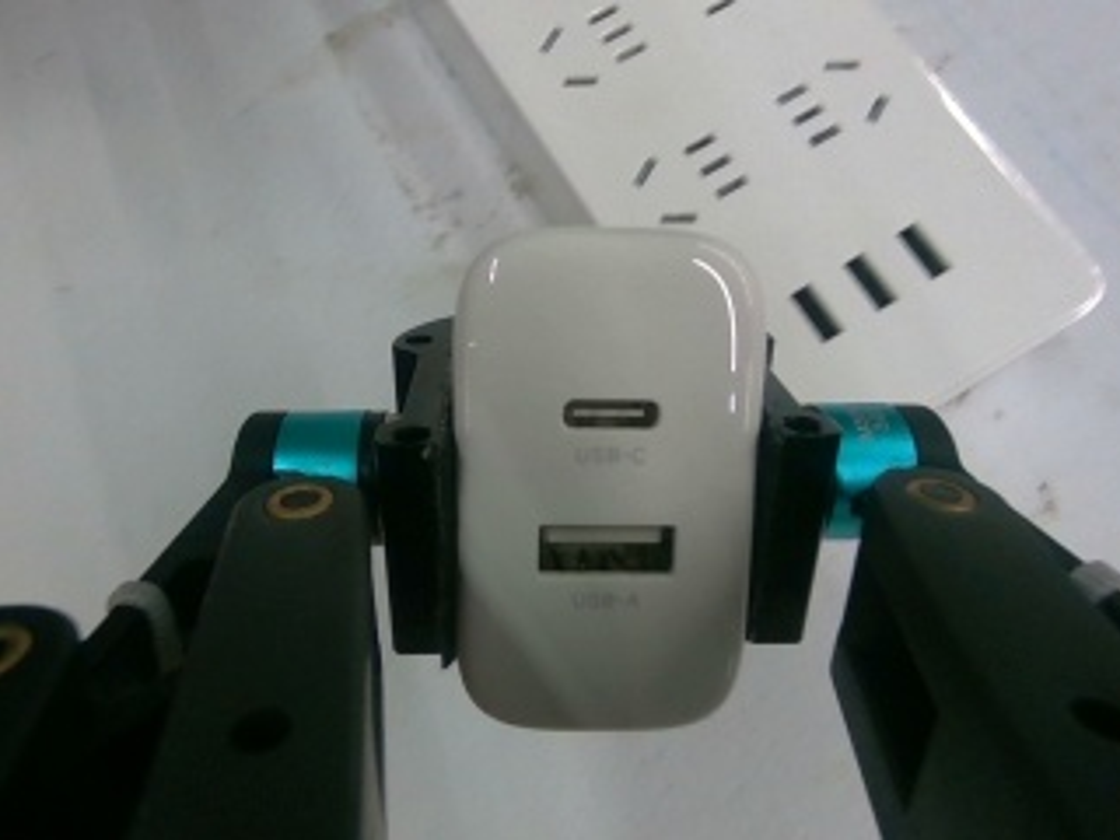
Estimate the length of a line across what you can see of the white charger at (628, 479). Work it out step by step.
Actual size ~ 2.9 cm
Endpoints: (460, 479), (754, 479)
Size in pixels = 754 - 460 = 294 px
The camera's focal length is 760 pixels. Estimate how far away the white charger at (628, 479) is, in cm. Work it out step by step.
Depth = focal length * actual size / size in pixels = 760 * 2.9 / 294 = 7.5 cm
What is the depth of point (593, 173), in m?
0.17
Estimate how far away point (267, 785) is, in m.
0.04
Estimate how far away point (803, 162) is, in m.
0.17
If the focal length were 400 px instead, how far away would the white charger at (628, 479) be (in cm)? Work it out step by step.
Depth = focal length * actual size / size in pixels = 400 * 2.9 / 294 = 3.9 cm
